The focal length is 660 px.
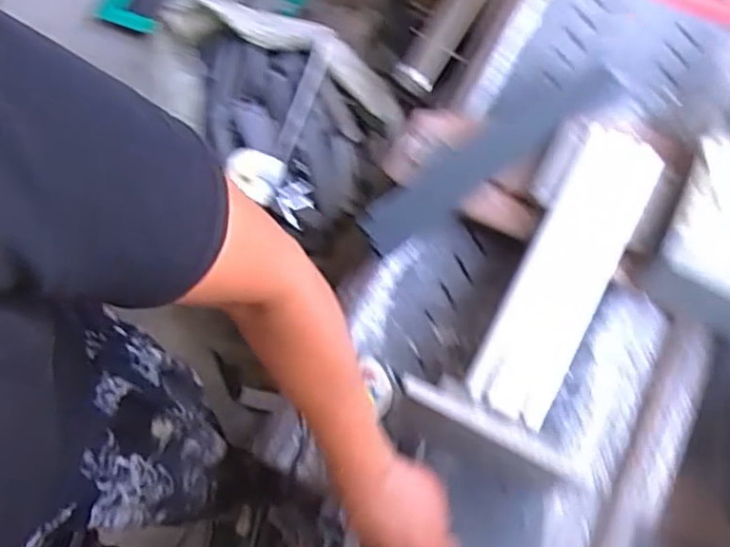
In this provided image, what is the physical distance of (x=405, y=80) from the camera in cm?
94.7

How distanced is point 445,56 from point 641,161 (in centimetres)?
36.3

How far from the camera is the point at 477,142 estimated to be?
2.736 feet

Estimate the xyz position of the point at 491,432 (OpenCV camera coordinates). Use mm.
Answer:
(114, 143, 586)

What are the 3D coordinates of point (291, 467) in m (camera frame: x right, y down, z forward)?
(-0.082, 0.217, 0.732)

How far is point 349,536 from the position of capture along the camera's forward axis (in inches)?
50.66

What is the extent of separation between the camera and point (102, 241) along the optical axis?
0.28 meters

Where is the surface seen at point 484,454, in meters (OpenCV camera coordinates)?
(0.132, 0.199, 0.720)

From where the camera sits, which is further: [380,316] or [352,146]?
[352,146]

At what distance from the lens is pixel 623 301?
2.595 ft

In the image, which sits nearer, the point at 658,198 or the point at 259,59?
the point at 658,198

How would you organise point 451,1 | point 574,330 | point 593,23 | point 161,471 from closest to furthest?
point 161,471, point 574,330, point 593,23, point 451,1

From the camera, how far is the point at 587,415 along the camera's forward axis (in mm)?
754

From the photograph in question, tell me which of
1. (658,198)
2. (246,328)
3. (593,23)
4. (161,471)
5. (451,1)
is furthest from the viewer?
(451,1)

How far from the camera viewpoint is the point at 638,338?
2.590ft

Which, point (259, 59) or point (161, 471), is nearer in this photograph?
point (161, 471)

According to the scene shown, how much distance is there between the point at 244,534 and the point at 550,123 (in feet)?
3.24

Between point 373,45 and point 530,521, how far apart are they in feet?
4.88

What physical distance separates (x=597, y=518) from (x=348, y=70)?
721 millimetres

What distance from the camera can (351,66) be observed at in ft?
3.41

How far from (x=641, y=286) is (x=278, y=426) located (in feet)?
1.48

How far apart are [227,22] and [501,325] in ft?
2.15

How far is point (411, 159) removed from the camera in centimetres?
83.7
